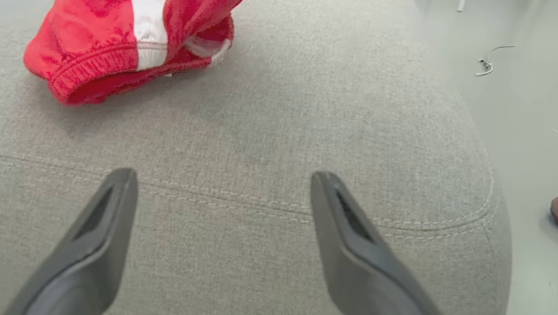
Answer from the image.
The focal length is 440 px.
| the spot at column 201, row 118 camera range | 0.30 meters |
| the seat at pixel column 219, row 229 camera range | 0.27 meters |
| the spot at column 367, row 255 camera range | 0.08 meters |
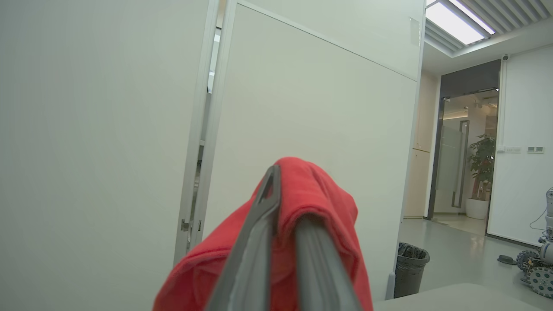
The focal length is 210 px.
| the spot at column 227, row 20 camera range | 0.70 meters |
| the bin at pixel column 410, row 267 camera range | 1.07 meters |
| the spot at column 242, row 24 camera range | 0.72 meters |
